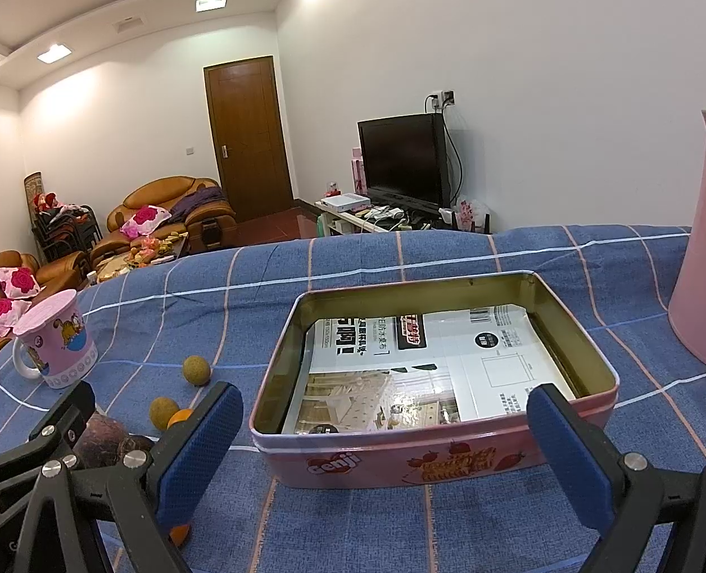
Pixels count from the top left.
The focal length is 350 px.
the spot at (x=194, y=113) depth from viewpoint: 3.48 m
the spot at (x=492, y=534) depth from viewpoint: 0.13 m
the spot at (x=274, y=240) depth from viewpoint: 3.33 m
the spot at (x=470, y=149) depth from viewpoint: 1.43 m
the spot at (x=380, y=241) depth from viewpoint: 0.34 m
the spot at (x=334, y=205) depth from viewpoint: 2.13 m
point-to-point distance the spot at (x=492, y=534)–the spot at (x=334, y=205): 2.11 m
